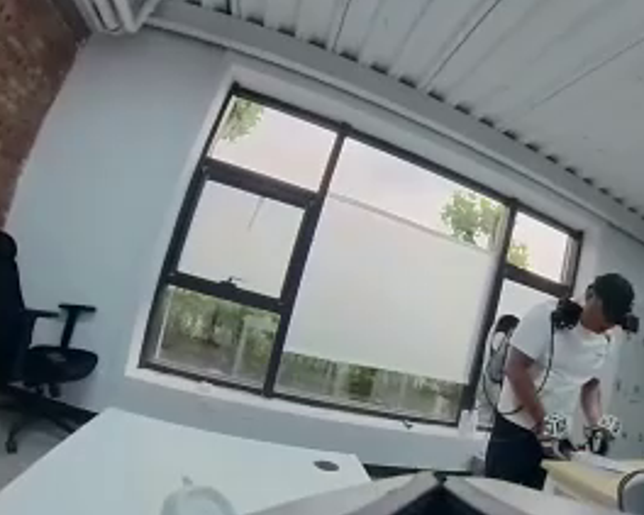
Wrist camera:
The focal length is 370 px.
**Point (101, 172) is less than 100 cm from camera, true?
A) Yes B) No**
B

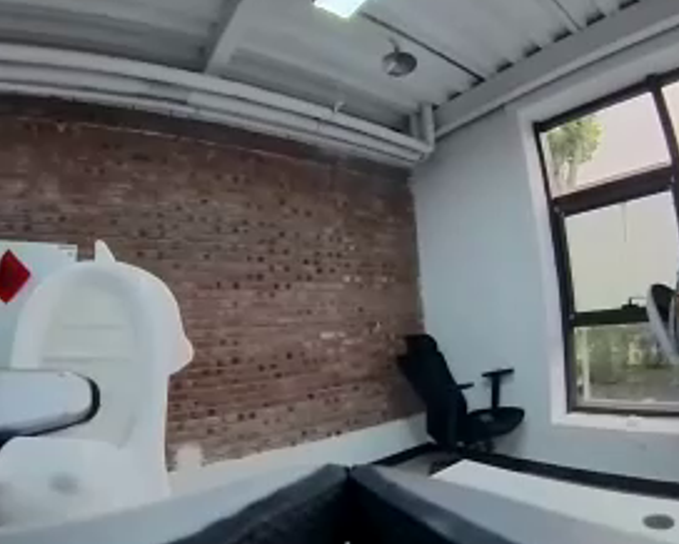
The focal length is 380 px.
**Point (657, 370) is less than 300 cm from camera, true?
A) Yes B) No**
A

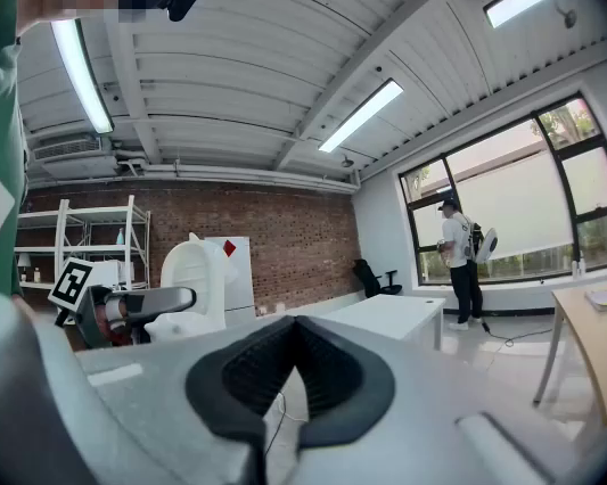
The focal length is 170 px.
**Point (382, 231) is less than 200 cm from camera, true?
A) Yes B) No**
B

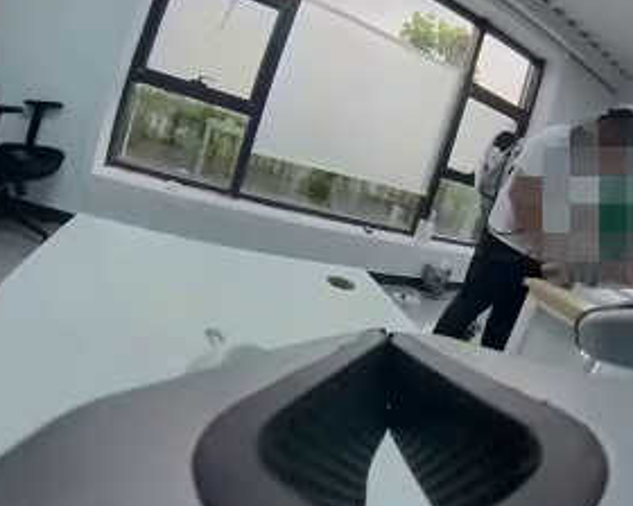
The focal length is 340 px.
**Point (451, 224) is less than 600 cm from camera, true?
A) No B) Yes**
B

